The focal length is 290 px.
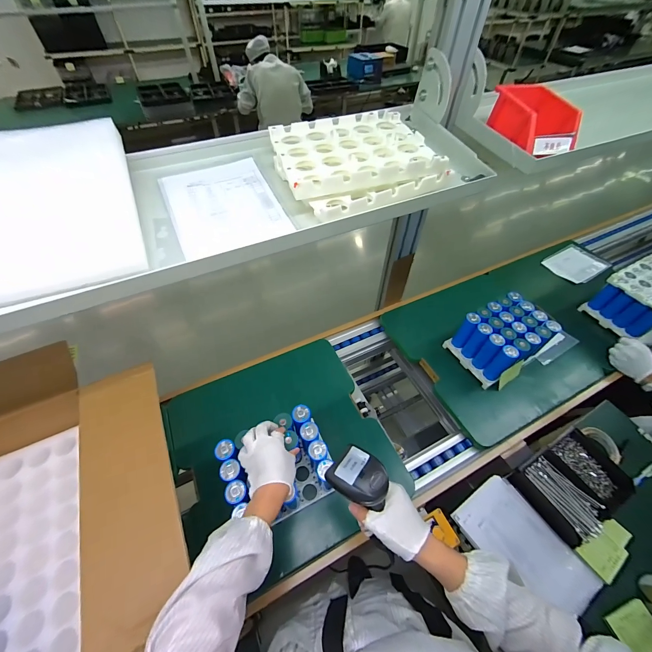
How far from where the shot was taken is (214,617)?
0.341 metres

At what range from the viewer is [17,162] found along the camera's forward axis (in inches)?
15.89

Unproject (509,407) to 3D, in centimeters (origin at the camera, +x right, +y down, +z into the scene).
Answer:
(51.3, 22.8, 82.1)

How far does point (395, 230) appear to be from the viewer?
0.813 meters

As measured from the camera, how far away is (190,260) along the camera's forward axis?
0.382 m

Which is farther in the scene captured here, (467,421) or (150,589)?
(467,421)

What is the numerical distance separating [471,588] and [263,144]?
73.0cm

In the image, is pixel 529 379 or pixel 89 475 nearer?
pixel 89 475

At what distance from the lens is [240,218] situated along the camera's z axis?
0.431 metres

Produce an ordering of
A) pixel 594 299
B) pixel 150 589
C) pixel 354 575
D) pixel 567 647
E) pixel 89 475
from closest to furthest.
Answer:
pixel 567 647
pixel 150 589
pixel 89 475
pixel 594 299
pixel 354 575

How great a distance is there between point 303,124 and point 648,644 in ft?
3.670

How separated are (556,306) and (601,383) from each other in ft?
1.026

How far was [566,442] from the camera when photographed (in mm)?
747

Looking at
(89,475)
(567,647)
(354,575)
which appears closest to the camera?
(567,647)

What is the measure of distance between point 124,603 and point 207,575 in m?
0.147

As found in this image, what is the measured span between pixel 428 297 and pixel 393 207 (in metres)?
0.693

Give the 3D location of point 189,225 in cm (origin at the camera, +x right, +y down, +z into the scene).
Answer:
(-19.4, -14.2, 41.7)

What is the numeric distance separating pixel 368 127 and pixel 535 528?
0.900 metres

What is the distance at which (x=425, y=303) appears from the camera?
3.475 feet

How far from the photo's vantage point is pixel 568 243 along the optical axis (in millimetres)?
1348

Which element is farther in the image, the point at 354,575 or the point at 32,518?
the point at 354,575

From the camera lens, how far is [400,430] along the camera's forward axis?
1.296 meters

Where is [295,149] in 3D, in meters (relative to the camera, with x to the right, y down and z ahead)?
(-0.048, -0.278, 0.463)
